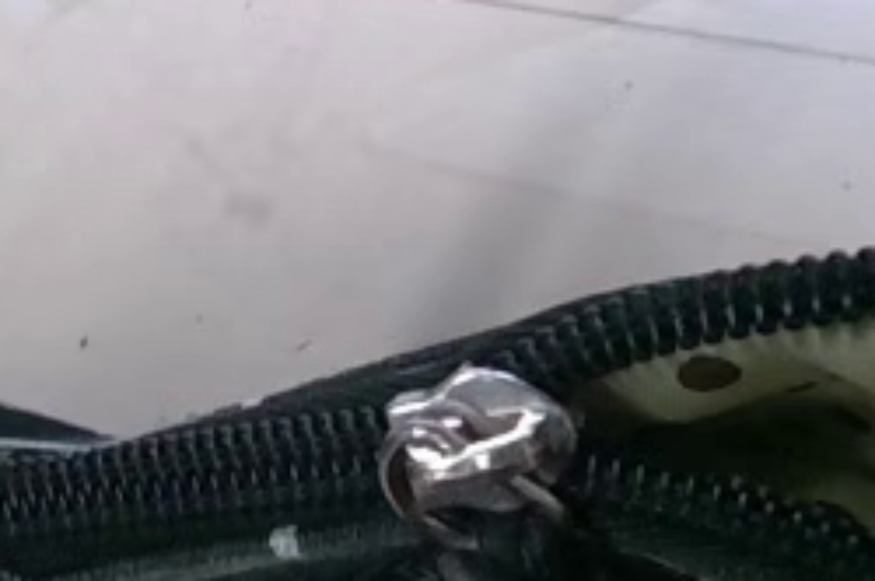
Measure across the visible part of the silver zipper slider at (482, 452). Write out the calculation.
Real size ≈ 1.3 cm
Opposite edges: (383, 480), (575, 427)
Size in the image = √((575 - 383)² + (480 - 427)²) = 199 px
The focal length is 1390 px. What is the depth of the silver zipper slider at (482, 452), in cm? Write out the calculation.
Distance = focal length · real size / size in the image = 1390 · 1.3 / 199 = 9.1 cm
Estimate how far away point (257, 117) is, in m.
0.278
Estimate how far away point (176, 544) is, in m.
0.100
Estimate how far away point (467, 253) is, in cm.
23.6
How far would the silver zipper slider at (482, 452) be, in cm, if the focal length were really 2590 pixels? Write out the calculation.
Distance = focal length · real size / size in the image = 2590 · 1.3 / 199 = 16.9 cm
